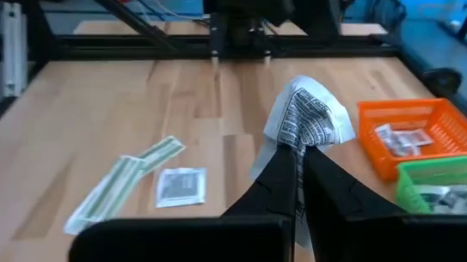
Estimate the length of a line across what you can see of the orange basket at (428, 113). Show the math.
Physical size ≈ 15.5 cm
Edge pixels: (362, 145), (464, 115)
Apparent size = √((464 − 362)² + (145 − 115)²) = 106 px
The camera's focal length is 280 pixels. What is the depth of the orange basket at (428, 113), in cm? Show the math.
Distance from the camera = focal length × physical size ÷ apparent size = 280 × 15.5 ÷ 106 = 40.9 cm
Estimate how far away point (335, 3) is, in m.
0.154
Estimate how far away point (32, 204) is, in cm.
30.5
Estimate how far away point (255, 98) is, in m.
0.487
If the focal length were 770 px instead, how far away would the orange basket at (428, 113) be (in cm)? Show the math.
Distance from the camera = focal length × physical size ÷ apparent size = 770 × 15.5 ÷ 106 = 112.6 cm
